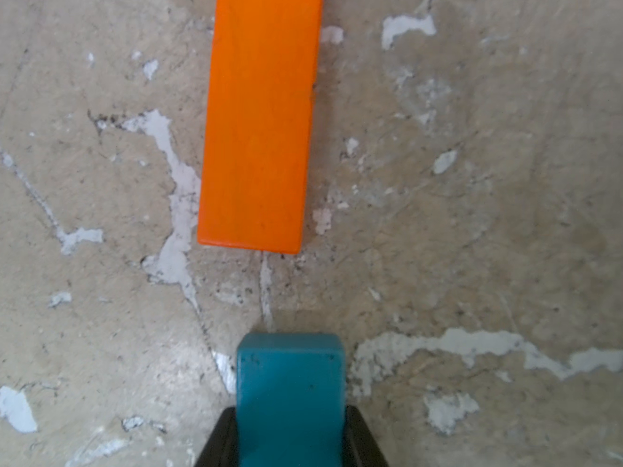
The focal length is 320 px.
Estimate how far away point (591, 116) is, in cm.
9.1
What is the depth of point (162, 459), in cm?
10.4
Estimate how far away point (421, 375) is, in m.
0.096
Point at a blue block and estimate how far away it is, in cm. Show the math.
Position in the image: (291, 369)
Opposite edges: (237, 430), (342, 430)
Size in pixels = 342 - 237 = 105 px
True size ≈ 2.8 cm
Distance = focal length · true size / size in pixels = 320 · 2.8 / 105 = 8.5 cm
